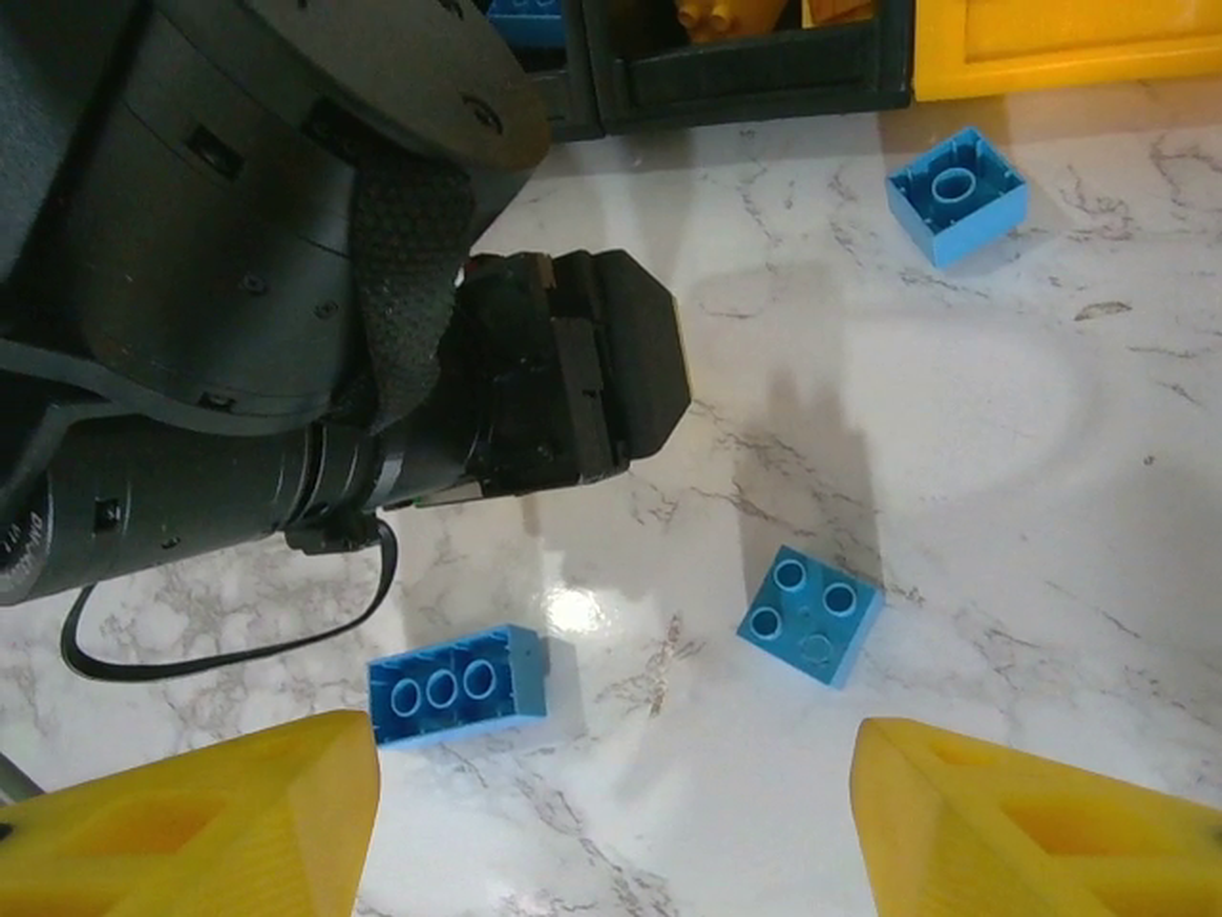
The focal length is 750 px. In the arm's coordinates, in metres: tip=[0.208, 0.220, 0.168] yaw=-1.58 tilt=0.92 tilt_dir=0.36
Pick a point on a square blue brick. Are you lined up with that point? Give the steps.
Square blue brick: pixel (816, 616)
Going straight down, the gripper lands at: (842, 772)
Offset right in the picture ≈ 0.002 m
Offset up in the picture ≈ 0.043 m
Picture right, in the arm's axes = (cos(yaw), sin(yaw)) = (cos(-1.58), sin(-1.58)) = (-0.009, -1.000)
Picture up, in the arm's axes = (-sin(yaw), cos(yaw)) = (1.000, -0.009)
Move = offset right · picture right + offset up · picture up = 0.002 · (-0.009, -1.000) + 0.043 · (1.000, -0.009) = (0.043, -0.002) m
Goal = tip + move = (0.208, 0.220) + (0.043, -0.002) = (0.251, 0.218) m
Distance to move = √(0.043² + (-0.002)²) = 0.043 m
Lined up (within 0.02 m)? 0.043 ≥ 0.02, so no
